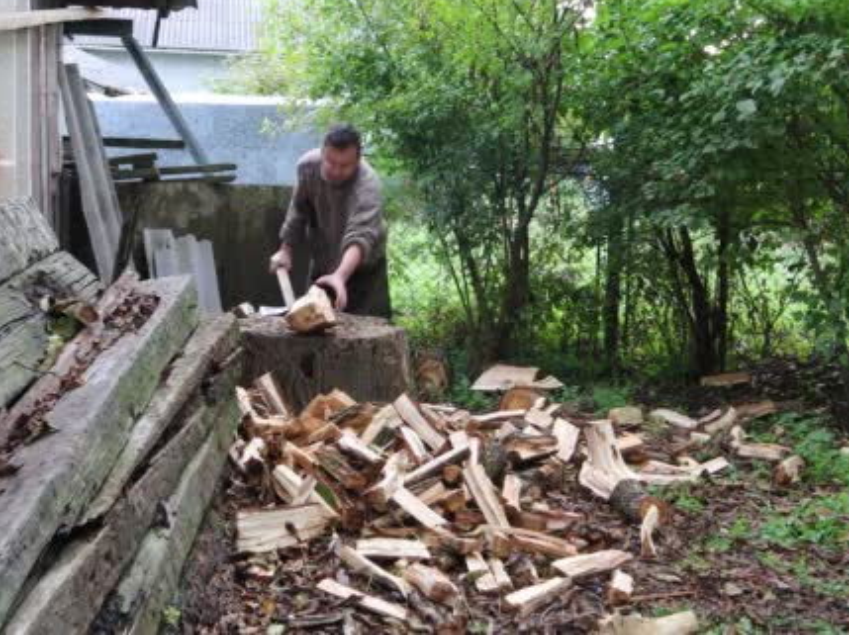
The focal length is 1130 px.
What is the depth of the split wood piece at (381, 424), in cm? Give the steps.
Edges: (360, 437), (397, 412)
Actual size ≈ 21.0 cm
Size in the image = √((397 - 360)² + (437 - 412)²) = 45 px
Distance = focal length × actual size / size in the image = 1130 × 21.0 / 45 = 527.3 cm
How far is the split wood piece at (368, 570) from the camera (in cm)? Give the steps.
Edges: (336, 547), (410, 594)
Actual size ≈ 31.3 cm
Size in the image = √((410 - 336)² + (594 - 547)²) = 88 px
Distance = focal length × actual size / size in the image = 1130 × 31.3 / 88 = 401.9 cm
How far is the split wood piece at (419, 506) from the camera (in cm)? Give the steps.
Edges: (394, 490), (441, 528)
Actual size ≈ 24.2 cm
Size in the image = √((441 - 394)² + (528 - 490)²) = 60 px
Distance = focal length × actual size / size in the image = 1130 × 24.2 / 60 = 455.8 cm
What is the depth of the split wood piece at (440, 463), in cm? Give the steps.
Edges: (403, 483), (469, 447)
Actual size ≈ 32.3 cm
Size in the image = √((469 - 403)² + (483 - 447)²) = 75 px
Distance = focal length × actual size / size in the image = 1130 × 32.3 / 75 = 486.7 cm
